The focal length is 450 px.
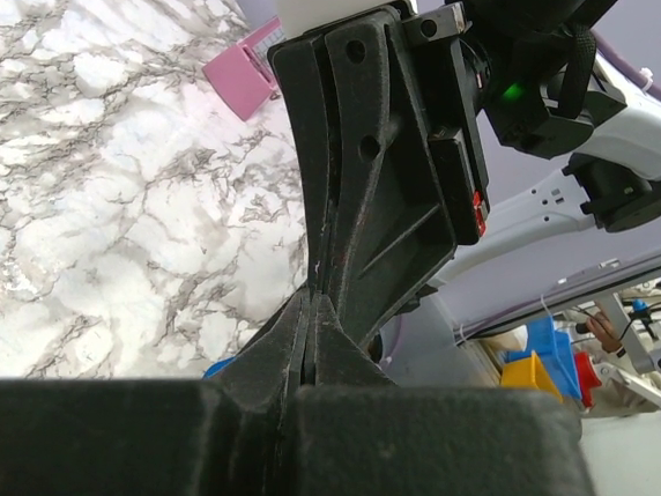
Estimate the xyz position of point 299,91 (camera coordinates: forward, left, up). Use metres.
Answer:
(0.171, 0.012, 0.059)

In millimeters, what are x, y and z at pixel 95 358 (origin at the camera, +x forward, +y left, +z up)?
(362, 189, -89)

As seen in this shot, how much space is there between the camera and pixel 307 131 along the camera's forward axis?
17.3 centimetres

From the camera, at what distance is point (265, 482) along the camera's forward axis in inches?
2.38

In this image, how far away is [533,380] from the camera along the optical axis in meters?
0.930

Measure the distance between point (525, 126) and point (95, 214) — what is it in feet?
1.203

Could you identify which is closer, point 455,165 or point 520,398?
point 520,398

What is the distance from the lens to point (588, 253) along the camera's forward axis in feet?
2.575

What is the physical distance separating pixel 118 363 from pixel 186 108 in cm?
34.2

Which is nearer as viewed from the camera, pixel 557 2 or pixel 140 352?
pixel 557 2

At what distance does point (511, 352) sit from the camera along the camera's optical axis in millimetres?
1062

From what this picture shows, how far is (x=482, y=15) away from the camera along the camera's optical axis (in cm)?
20.7

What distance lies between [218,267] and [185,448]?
48.5 cm

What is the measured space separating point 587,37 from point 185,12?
24.03 inches

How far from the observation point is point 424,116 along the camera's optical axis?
173mm

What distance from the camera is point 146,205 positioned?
1.522ft

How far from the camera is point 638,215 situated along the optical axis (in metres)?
0.440

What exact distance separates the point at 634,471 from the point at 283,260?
277.0 cm

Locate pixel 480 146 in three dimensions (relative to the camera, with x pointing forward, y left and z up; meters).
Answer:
(0.185, -0.061, 0.042)

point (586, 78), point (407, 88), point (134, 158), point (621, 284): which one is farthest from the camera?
point (621, 284)

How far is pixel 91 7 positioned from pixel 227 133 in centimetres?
20.9

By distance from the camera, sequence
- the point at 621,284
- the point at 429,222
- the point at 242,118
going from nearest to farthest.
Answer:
the point at 429,222 → the point at 242,118 → the point at 621,284

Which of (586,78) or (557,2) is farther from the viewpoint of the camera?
(586,78)
